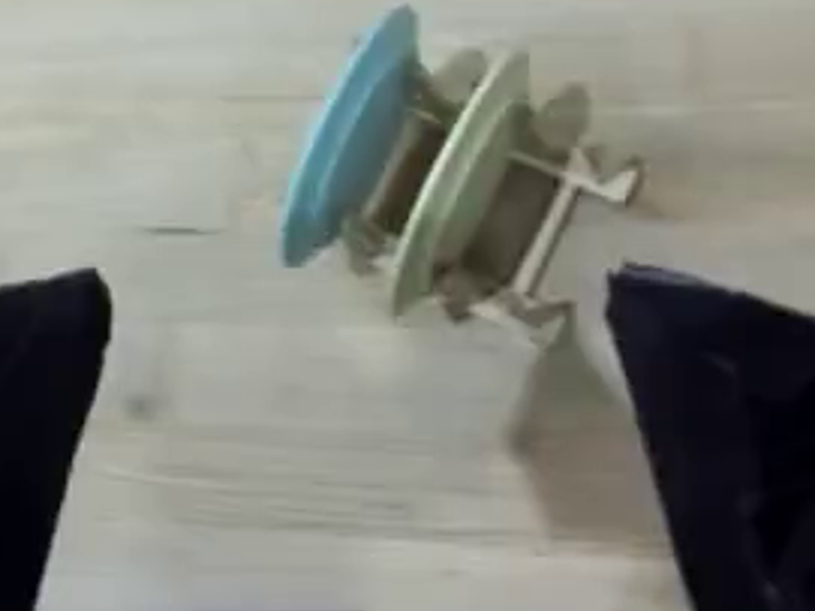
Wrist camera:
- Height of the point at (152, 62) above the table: 0 millimeters.
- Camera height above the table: 473 millimeters.
